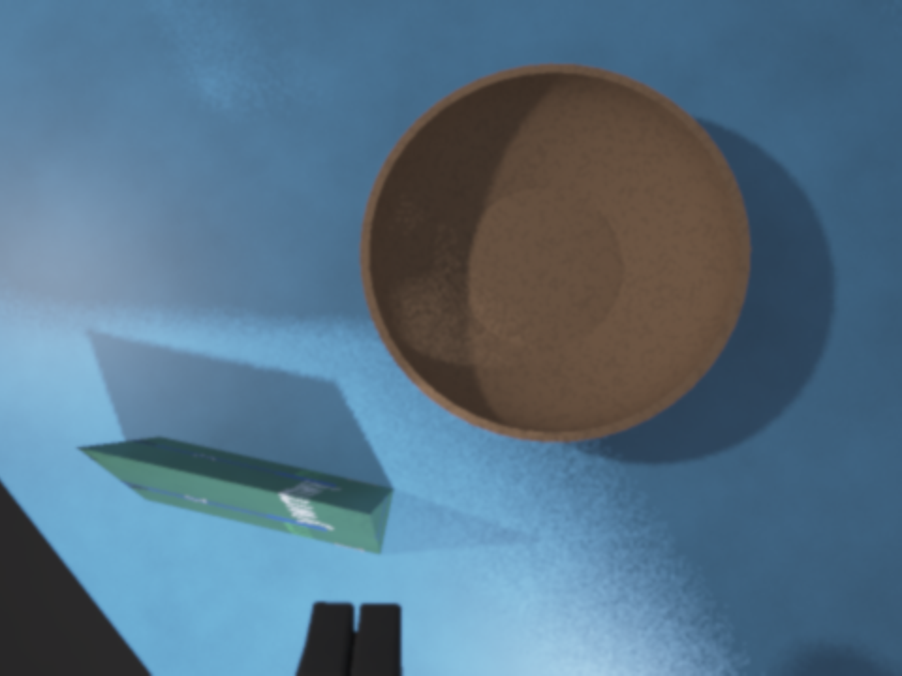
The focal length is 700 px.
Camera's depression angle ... 85°
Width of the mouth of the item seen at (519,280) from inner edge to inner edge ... 11.3cm
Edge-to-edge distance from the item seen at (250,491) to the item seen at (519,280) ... 3.5cm
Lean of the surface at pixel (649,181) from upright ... 51°
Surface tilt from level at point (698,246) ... 49°
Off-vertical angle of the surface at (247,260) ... 90°
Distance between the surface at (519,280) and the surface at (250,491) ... 11.7cm
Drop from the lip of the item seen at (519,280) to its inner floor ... 3.3cm
